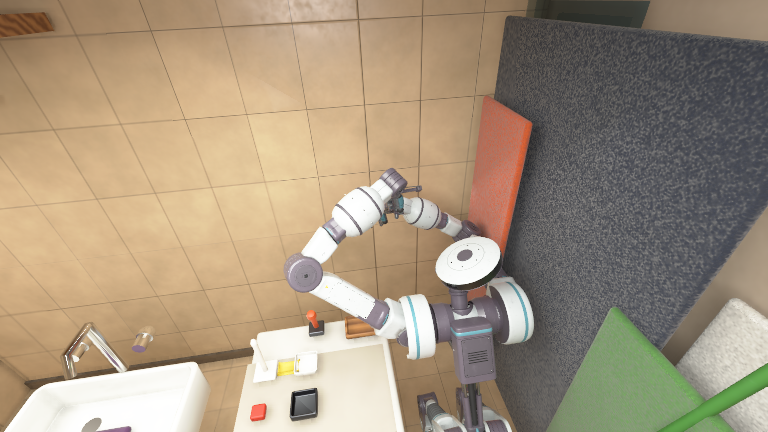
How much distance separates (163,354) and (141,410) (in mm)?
930

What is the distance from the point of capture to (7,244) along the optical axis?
5.664 ft

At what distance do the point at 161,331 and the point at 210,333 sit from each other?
0.31m

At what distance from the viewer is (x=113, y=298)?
2025mm

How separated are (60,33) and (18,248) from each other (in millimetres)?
1221

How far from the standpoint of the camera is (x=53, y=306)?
1.99 metres

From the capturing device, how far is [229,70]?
4.695ft

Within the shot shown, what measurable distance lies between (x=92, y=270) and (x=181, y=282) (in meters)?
0.46

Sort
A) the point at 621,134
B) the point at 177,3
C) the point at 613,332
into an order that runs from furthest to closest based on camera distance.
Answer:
the point at 177,3 > the point at 613,332 > the point at 621,134

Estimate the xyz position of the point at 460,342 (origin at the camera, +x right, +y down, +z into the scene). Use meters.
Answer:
(0.270, 0.446, 1.150)

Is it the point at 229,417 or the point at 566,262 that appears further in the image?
the point at 229,417

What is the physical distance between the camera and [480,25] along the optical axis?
4.850 ft

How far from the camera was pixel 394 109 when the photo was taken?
163.2 cm

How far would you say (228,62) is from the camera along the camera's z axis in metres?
1.41

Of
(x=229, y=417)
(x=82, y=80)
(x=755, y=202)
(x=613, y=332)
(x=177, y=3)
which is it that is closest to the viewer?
(x=755, y=202)

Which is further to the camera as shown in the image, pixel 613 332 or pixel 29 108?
pixel 29 108

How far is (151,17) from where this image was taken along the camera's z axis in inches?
50.77

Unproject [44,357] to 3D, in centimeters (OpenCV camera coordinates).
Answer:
(-230.4, 96.0, 221.4)

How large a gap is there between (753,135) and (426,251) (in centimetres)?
168.1

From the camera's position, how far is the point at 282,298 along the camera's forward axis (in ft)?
7.33

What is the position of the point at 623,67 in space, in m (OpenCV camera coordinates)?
(0.630, -0.391, 0.859)

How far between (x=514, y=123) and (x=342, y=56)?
31.73 inches

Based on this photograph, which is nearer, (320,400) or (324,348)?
(320,400)
